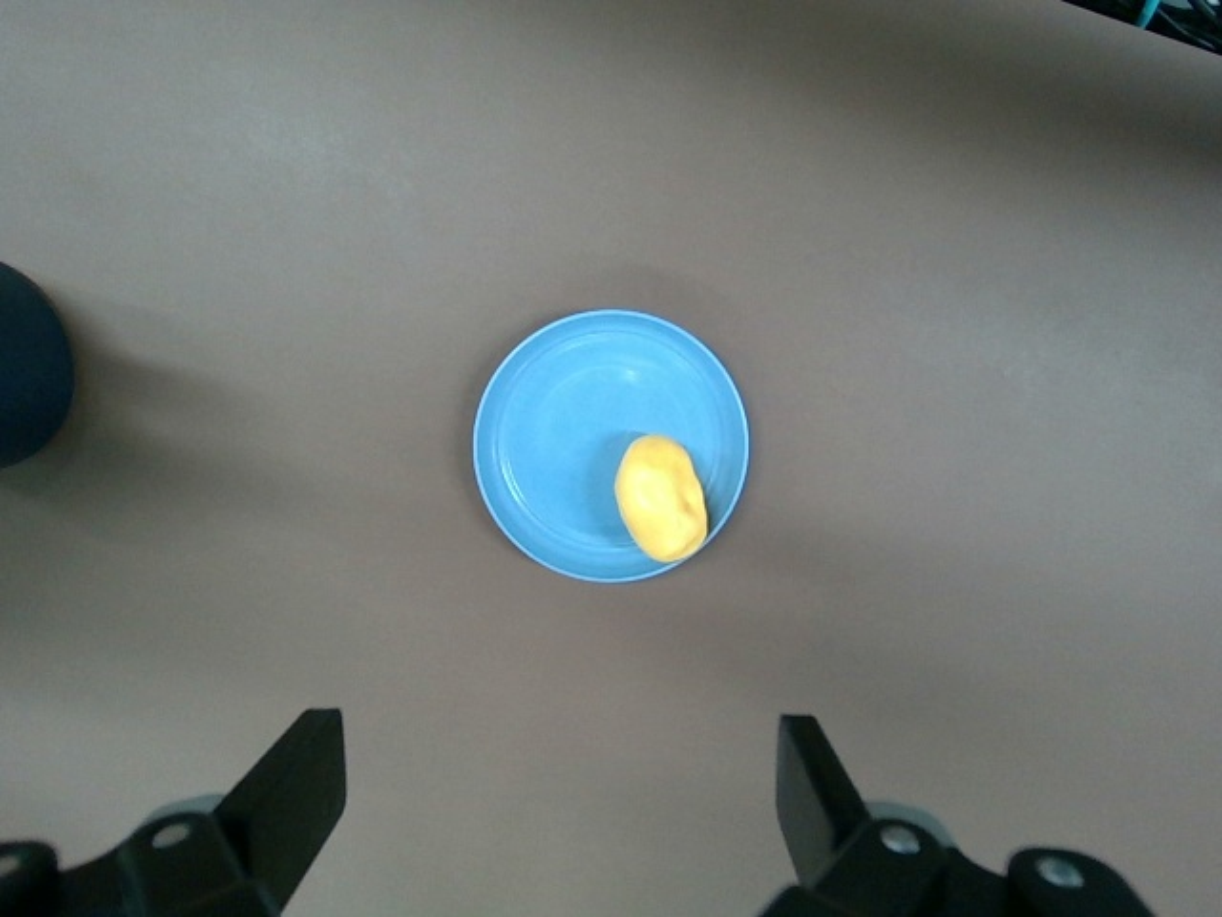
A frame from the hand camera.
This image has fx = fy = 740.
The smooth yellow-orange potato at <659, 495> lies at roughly 50.5 cm from the camera.
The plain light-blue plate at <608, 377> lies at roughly 54.2 cm from the camera.
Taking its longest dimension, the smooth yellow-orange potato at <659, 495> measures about 9.0 cm.
